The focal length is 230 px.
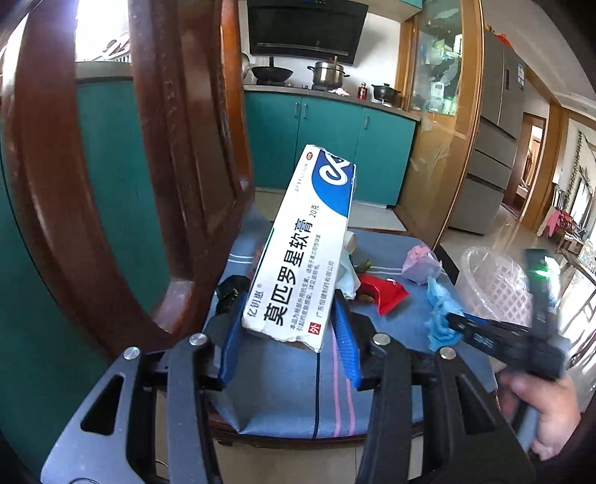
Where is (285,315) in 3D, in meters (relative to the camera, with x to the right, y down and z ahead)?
(-0.001, 0.034, 0.100)

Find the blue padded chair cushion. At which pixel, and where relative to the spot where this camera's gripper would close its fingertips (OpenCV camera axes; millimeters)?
(291, 376), offset (3, 115, 90)

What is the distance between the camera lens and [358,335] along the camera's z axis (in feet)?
0.264

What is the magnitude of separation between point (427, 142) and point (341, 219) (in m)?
1.573

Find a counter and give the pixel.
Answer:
[283,88]

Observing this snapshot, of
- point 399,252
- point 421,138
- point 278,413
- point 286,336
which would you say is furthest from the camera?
point 421,138

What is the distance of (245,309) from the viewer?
9.9 centimetres

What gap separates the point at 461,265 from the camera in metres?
0.335

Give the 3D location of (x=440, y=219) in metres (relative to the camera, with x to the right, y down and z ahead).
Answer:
(0.877, -0.118, 1.113)

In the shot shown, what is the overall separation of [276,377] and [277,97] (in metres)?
1.556

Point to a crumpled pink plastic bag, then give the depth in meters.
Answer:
[420,263], 0.331 meters

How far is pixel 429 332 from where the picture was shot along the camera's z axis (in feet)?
0.866

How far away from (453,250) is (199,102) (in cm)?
173.6

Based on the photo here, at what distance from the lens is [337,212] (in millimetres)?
135

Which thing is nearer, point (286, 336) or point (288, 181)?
point (286, 336)

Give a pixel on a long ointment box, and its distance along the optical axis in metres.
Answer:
[302,248], 0.118 metres

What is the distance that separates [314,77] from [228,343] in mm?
1891

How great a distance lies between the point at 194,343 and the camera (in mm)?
73

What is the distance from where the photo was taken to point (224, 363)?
69 mm

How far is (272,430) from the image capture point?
159mm

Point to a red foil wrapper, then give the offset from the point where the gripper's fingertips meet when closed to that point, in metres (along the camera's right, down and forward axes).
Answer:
[385, 294], offset (0.136, 0.042, 0.166)

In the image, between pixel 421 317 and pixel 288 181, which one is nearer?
pixel 421 317
